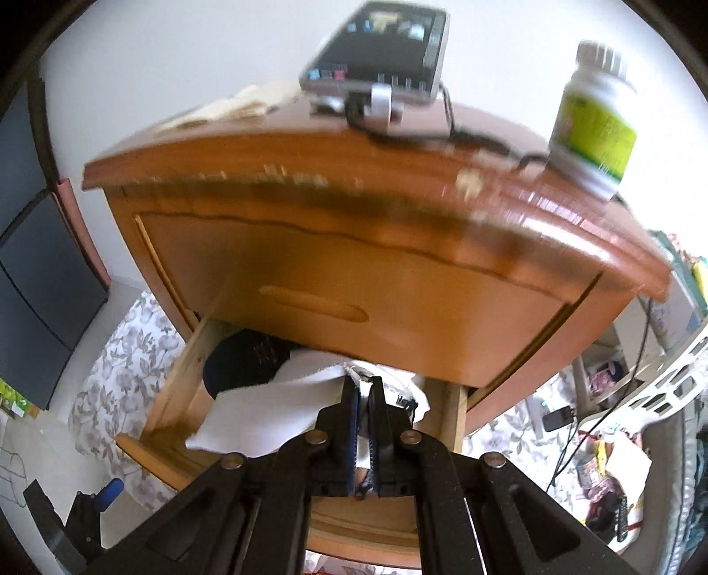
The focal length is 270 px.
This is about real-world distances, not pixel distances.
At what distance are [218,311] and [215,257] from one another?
92 millimetres

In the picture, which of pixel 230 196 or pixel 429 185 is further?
pixel 230 196

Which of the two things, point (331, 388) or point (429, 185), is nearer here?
point (429, 185)

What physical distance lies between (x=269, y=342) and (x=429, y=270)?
241 millimetres

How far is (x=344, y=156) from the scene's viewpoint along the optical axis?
9.9cm

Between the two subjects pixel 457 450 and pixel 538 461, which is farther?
pixel 538 461

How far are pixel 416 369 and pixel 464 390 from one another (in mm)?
87

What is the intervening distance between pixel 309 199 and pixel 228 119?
8.6 cm

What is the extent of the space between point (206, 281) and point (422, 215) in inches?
8.49

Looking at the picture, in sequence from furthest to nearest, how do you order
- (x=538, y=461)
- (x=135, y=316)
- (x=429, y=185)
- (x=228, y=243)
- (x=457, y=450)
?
1. (x=135, y=316)
2. (x=538, y=461)
3. (x=457, y=450)
4. (x=228, y=243)
5. (x=429, y=185)

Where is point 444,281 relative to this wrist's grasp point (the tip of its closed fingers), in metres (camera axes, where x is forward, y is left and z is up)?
(0.042, -0.055, 0.057)

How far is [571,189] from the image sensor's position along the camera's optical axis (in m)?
0.10

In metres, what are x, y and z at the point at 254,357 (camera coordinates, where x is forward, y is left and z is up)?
(0.330, 0.135, -0.059)

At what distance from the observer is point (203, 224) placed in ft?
0.59

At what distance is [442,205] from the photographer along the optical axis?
10.2 centimetres

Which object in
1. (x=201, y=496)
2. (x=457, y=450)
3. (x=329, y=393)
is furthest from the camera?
(x=457, y=450)

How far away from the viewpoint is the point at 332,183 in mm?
106

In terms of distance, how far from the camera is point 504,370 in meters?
0.23

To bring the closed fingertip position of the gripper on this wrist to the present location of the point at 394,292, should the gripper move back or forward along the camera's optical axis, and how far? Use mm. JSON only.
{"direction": "forward", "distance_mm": 63}

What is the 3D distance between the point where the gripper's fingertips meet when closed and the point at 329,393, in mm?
27

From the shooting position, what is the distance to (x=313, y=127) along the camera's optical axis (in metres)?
0.10

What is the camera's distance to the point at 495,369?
23.4cm

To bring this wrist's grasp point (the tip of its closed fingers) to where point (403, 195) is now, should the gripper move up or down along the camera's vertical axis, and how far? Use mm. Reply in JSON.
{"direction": "up", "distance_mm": 84}

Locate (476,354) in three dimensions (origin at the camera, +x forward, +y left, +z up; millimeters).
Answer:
(224, -105, -38)

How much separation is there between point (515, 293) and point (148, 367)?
2.384ft

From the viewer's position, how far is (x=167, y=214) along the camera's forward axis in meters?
0.18

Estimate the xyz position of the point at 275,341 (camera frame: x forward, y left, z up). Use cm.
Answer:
(33.6, 10.7, -3.8)
